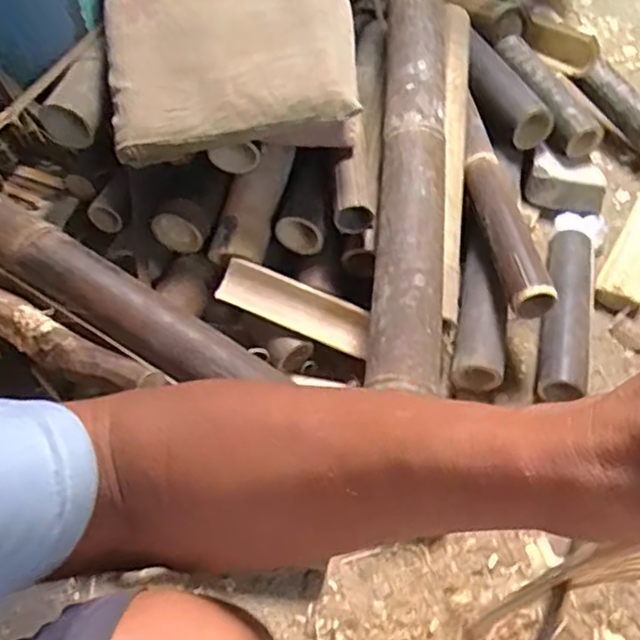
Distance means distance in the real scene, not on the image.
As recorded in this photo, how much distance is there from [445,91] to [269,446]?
2.510ft

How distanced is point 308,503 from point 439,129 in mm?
698

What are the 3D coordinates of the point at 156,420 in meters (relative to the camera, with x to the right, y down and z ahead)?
(-0.071, 0.044, 0.291)

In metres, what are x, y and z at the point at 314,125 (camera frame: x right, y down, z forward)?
(-0.005, -0.231, 0.775)

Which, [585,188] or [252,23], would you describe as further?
[585,188]

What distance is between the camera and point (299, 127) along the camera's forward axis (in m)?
0.773

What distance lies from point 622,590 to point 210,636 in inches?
23.88

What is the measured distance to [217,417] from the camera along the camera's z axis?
283 millimetres

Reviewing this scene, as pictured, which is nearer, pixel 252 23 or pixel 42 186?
pixel 252 23

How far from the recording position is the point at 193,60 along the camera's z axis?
0.771m

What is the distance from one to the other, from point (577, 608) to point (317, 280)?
488 millimetres

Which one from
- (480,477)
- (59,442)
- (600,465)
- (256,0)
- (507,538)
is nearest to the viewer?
(600,465)

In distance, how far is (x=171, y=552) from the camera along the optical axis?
28.9cm

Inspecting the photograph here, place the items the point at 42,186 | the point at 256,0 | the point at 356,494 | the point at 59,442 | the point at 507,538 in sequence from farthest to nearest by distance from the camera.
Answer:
the point at 42,186
the point at 256,0
the point at 507,538
the point at 59,442
the point at 356,494

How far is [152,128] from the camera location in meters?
0.752

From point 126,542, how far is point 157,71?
24.73 inches

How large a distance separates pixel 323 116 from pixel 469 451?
0.616 meters

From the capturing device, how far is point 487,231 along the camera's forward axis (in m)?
0.855

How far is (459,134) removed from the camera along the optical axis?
91.2 cm

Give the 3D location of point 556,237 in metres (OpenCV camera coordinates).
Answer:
(0.355, -0.125, 0.956)

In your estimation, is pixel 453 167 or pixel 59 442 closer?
pixel 59 442

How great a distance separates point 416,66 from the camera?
0.870 metres

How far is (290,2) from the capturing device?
0.793m
